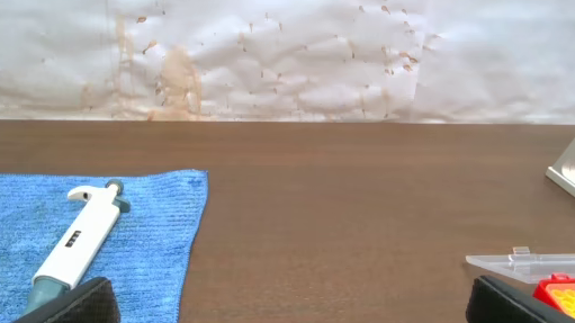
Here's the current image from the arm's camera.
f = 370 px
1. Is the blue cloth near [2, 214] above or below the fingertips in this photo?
above
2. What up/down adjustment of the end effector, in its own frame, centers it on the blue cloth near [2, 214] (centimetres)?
14.2 down
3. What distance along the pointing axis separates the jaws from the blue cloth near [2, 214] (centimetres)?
22.5
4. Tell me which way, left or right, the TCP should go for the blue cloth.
left
